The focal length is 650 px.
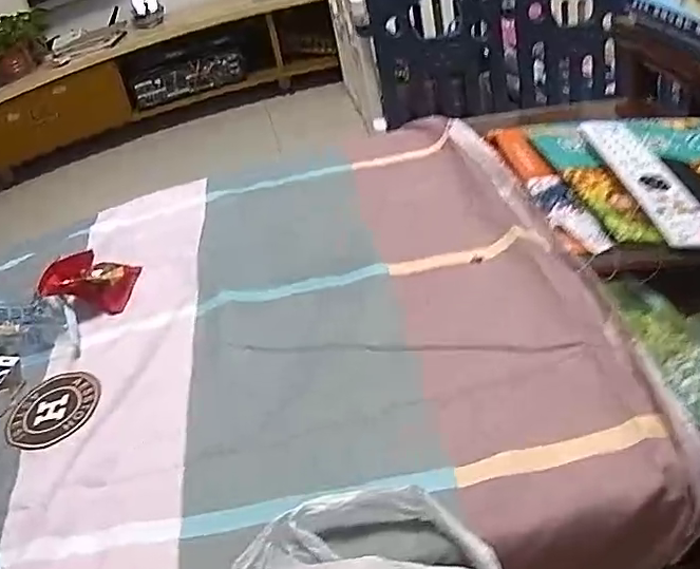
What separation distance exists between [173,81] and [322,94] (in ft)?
1.853

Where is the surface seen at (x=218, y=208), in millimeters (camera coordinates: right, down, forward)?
(-133, -81, 655)

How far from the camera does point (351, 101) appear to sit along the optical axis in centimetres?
232.2

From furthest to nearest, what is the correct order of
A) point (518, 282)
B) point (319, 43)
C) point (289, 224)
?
point (319, 43) > point (289, 224) > point (518, 282)

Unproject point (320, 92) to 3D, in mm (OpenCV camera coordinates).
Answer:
(-108, -751, 2443)

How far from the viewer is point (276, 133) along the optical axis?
2.169 metres

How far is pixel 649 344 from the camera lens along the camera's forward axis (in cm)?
40.5

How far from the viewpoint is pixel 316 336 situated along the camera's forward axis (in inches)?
17.87

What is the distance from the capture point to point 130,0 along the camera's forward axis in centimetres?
250.4

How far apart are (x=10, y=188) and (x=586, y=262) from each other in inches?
98.84

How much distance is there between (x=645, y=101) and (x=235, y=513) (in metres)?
0.777

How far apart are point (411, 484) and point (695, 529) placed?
0.170 metres

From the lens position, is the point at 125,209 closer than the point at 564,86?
Yes

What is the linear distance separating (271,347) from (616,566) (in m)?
0.269

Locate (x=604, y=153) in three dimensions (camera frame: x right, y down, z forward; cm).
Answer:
(21.9, -12.4, 53.4)

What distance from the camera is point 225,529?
1.084 feet

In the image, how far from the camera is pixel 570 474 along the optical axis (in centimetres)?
32.3

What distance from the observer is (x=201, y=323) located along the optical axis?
0.494 meters

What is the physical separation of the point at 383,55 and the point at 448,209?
1190 mm

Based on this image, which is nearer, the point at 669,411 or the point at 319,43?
the point at 669,411

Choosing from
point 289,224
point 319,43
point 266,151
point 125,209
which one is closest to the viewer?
point 289,224

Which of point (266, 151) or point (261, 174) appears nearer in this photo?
point (261, 174)

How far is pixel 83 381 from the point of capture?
0.465m
